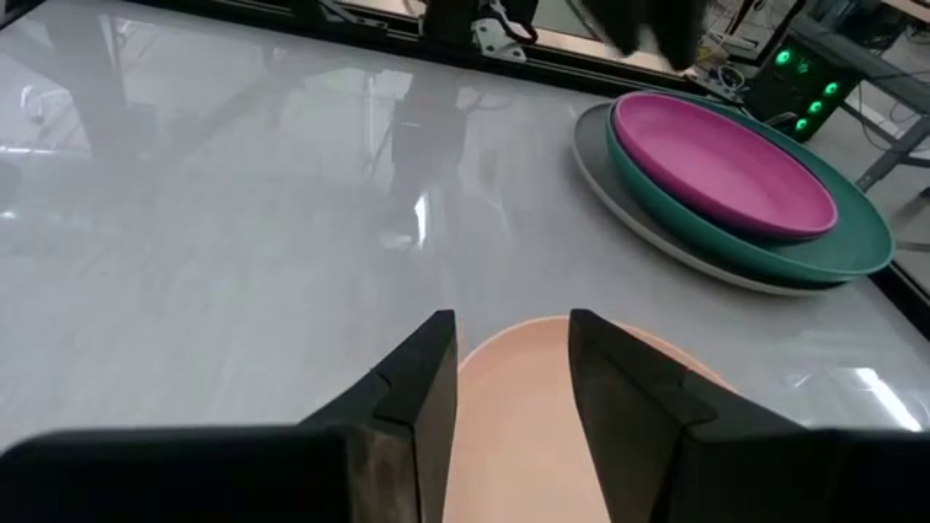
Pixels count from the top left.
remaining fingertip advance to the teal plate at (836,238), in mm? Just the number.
267
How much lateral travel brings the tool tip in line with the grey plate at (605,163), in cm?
11.0 right
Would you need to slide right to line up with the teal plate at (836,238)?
yep
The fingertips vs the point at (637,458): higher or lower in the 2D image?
higher
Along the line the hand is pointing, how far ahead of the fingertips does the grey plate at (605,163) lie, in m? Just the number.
0.308
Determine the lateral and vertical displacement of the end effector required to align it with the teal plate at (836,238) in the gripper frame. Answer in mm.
293 right, 59 down
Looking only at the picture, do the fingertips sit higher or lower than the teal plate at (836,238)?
lower
